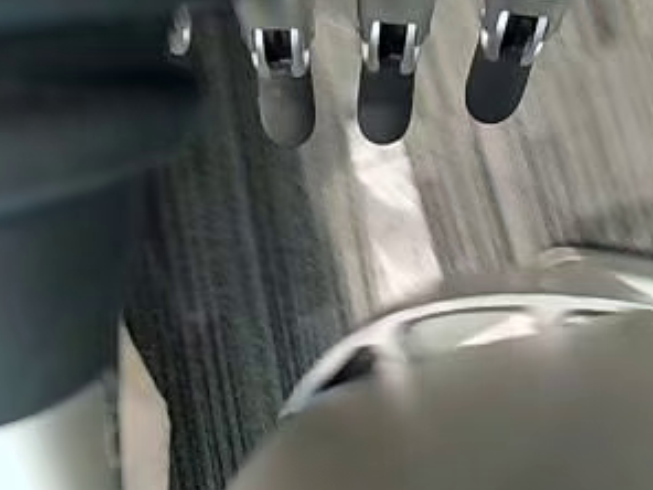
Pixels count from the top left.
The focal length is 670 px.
For this image, determine the depth of the spot at pixel (x=29, y=184). Measure in centimeters. Just the number.
=> 5.4
Which lies at a shorter distance from the camera: the spot at pixel (x=404, y=160) or the spot at pixel (x=113, y=435)?
=> spot at pixel (x=113, y=435)
Estimate depth: the spot at pixel (x=365, y=420). Measure in centimeters. Just the number.
=> 14.7
Is the spot at pixel (x=590, y=433) at a shallower depth than the spot at pixel (x=594, y=5)? Write 1 for yes and 0 for no.
=> 1
